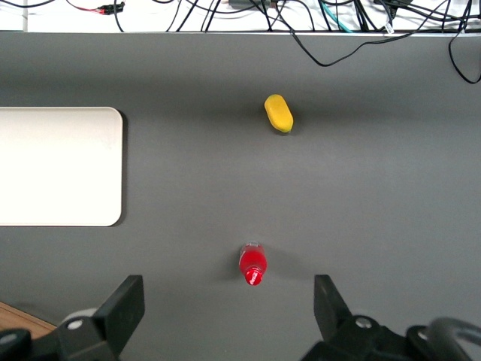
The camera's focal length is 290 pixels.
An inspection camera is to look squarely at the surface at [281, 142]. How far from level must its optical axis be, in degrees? 90
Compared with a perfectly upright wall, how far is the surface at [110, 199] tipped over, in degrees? 90
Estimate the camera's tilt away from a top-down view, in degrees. 2
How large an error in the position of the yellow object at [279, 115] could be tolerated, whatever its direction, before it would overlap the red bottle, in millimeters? 242
